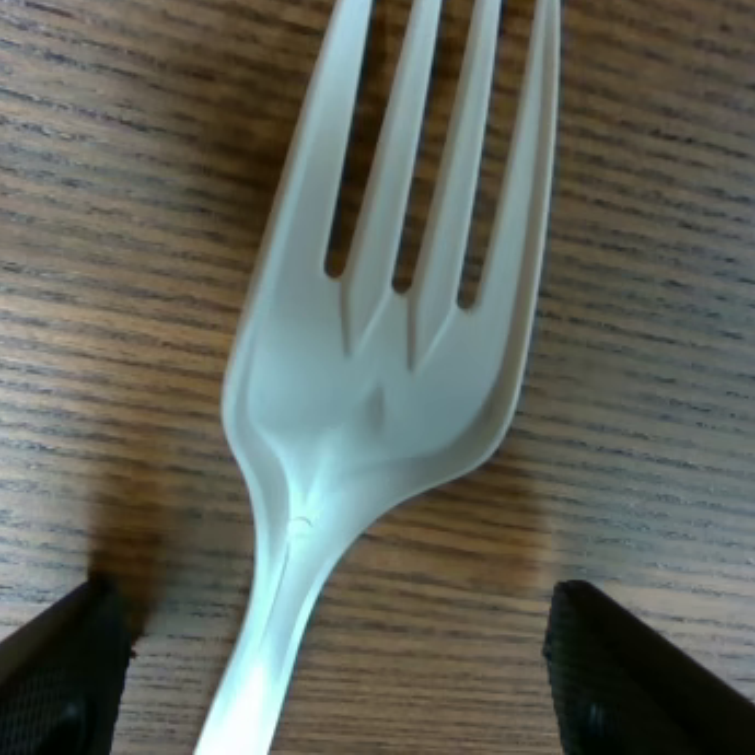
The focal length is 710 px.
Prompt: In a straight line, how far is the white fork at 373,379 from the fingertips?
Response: 3.4 cm

